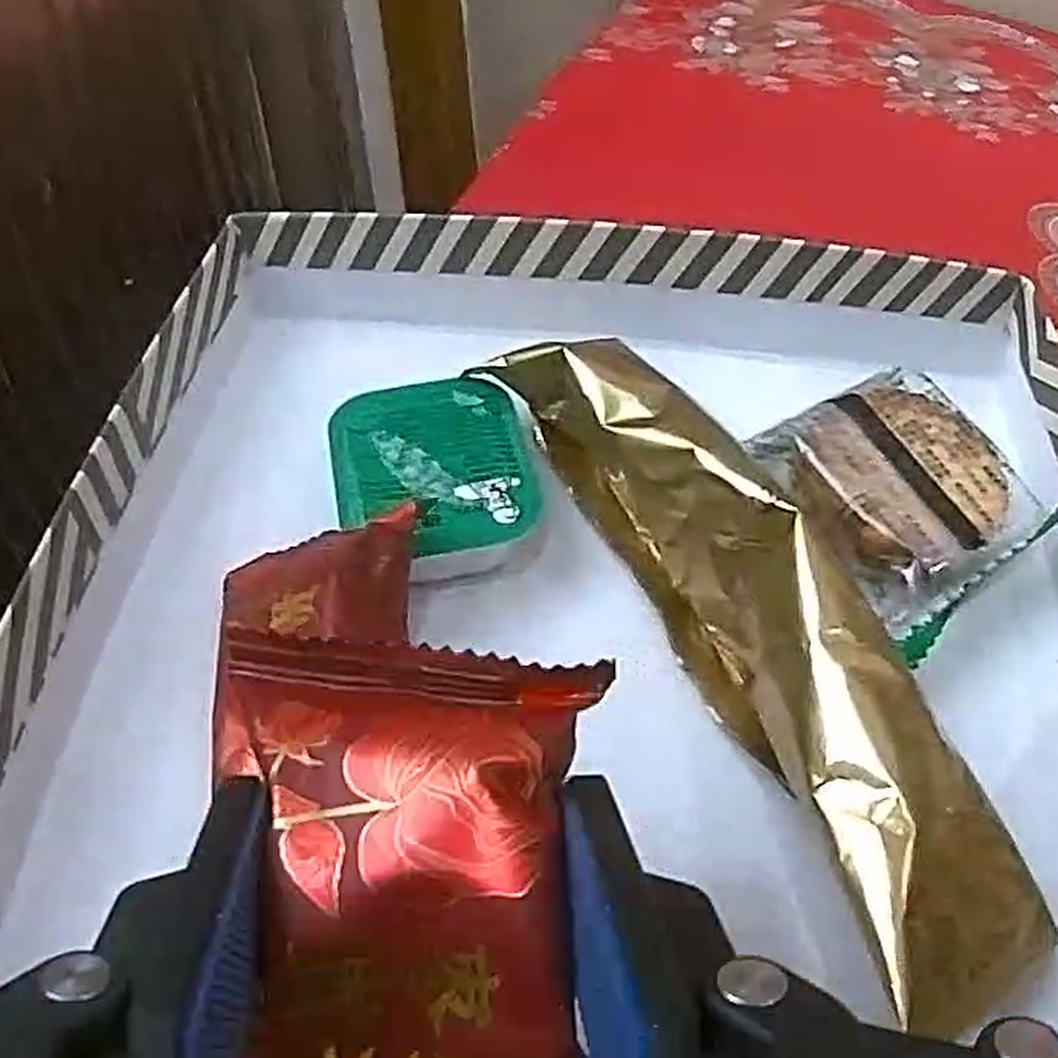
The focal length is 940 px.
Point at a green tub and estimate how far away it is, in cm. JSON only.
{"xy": [434, 469], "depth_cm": 20.2}
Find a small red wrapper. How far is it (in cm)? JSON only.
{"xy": [319, 585], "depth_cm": 16.9}
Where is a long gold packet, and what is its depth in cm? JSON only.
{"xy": [785, 663], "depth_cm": 15.2}
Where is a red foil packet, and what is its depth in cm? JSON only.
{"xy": [402, 907], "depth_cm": 10.0}
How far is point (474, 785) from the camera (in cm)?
10.8
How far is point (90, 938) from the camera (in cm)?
16.0
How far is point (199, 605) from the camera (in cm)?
20.8
